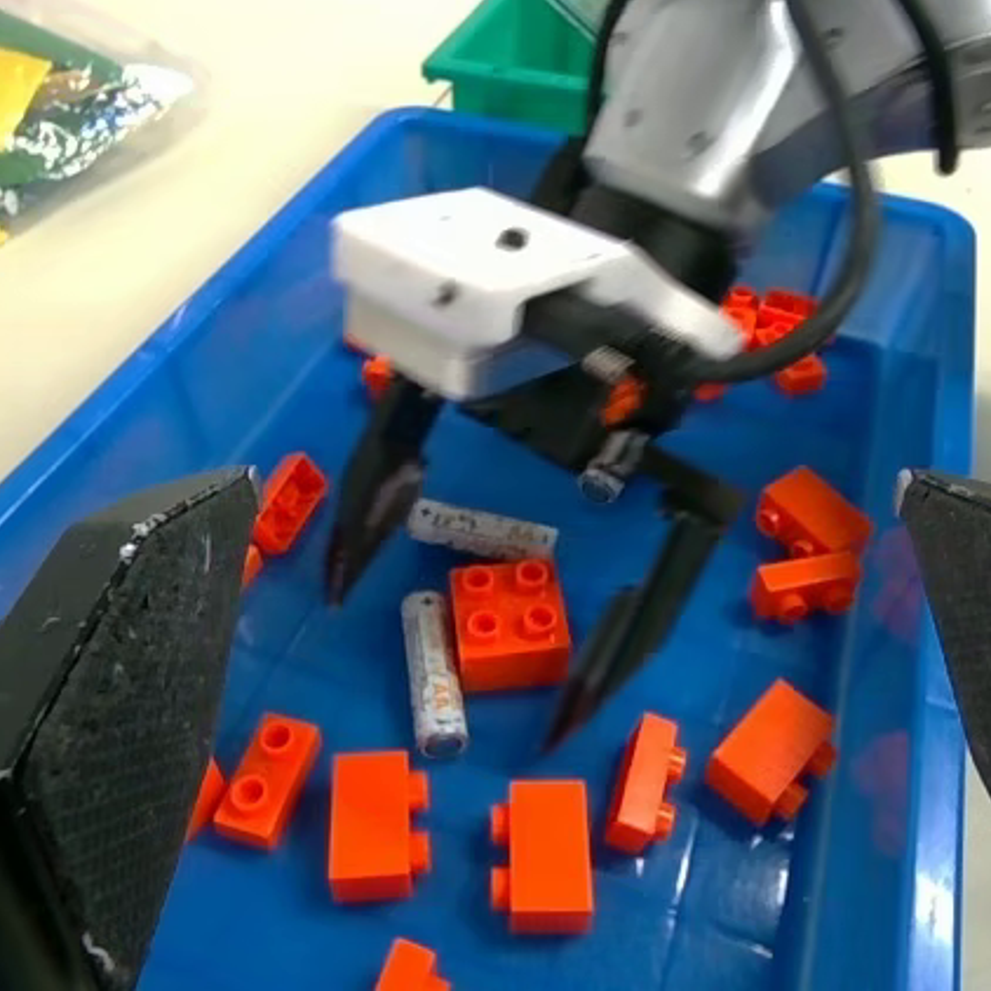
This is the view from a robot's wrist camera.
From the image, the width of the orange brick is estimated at 3 cm.
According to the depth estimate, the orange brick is 26 cm from the camera.
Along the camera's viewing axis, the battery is 25 cm out.
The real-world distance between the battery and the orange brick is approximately 3 cm.
